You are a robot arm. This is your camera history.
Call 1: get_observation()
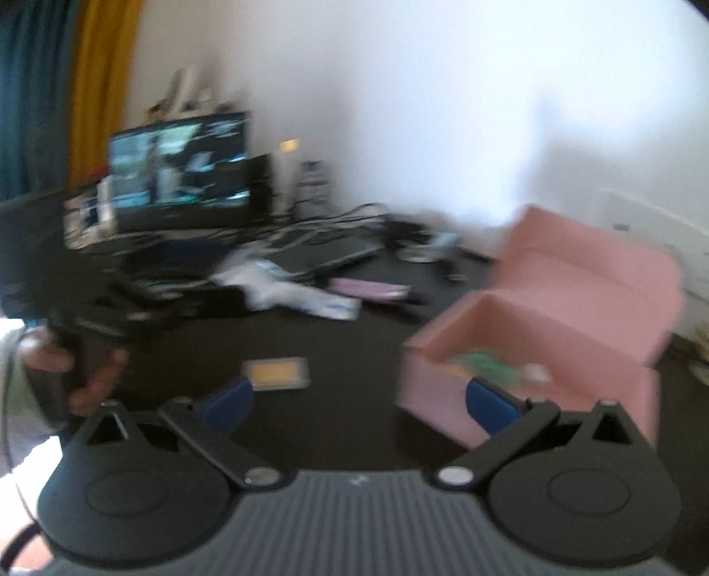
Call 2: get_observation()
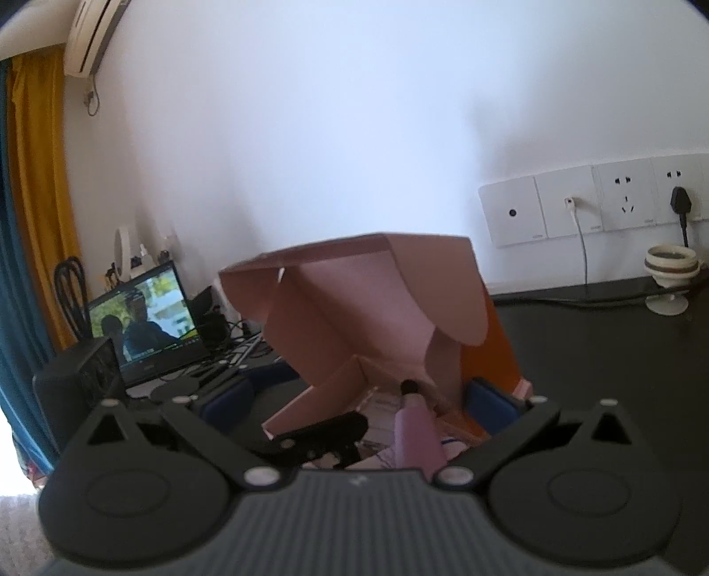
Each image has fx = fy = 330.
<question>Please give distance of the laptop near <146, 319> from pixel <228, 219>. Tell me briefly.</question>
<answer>323 millimeters or so.</answer>
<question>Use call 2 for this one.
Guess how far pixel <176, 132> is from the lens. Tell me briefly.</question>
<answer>That's 751 millimeters.</answer>
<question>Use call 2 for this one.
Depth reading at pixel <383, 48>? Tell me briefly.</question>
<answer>Around 397 millimeters.</answer>
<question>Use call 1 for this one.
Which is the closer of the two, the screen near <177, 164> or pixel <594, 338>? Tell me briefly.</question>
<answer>Going with pixel <594, 338>.</answer>
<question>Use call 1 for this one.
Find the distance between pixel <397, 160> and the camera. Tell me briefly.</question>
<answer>Roughly 583 millimeters from the viewpoint.</answer>
